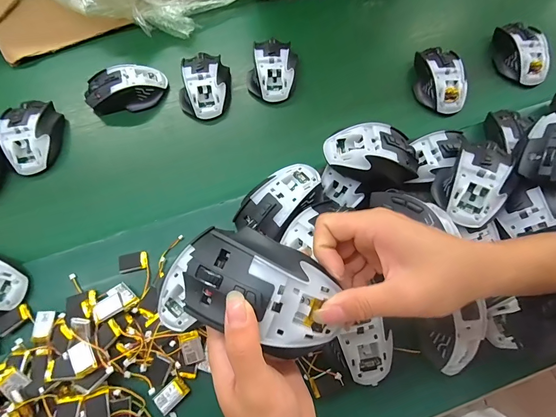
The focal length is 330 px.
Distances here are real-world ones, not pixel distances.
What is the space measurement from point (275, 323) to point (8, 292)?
34.2 centimetres

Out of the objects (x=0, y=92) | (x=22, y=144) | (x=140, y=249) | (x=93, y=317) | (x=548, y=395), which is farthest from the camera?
(x=548, y=395)

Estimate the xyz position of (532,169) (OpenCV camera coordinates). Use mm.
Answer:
(280, -43, 358)

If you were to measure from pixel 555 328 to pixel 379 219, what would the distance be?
168 millimetres

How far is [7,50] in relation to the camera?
1.744 feet

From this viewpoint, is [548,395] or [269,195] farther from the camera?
[548,395]

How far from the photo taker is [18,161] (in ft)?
1.47

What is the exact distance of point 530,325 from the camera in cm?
25.7

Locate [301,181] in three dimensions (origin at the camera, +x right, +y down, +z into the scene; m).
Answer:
(0.028, -0.032, 0.389)

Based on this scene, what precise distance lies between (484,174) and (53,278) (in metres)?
0.50

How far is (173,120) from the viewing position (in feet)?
1.58

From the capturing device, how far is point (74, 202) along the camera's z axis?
0.45 m

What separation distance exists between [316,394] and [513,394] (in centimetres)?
108.1

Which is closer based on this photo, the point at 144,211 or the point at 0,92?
the point at 144,211

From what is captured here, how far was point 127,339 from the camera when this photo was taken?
0.35 metres

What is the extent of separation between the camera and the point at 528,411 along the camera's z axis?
1.03 m

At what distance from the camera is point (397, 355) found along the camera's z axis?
341 mm

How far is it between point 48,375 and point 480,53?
0.75 metres

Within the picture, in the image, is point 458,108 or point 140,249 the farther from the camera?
point 458,108

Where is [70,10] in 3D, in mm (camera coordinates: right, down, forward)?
(-349, -332, 549)

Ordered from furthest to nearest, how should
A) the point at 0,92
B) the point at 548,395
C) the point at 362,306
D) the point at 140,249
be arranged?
the point at 548,395
the point at 0,92
the point at 140,249
the point at 362,306

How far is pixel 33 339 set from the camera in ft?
1.20

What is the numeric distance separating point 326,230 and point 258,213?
0.15m
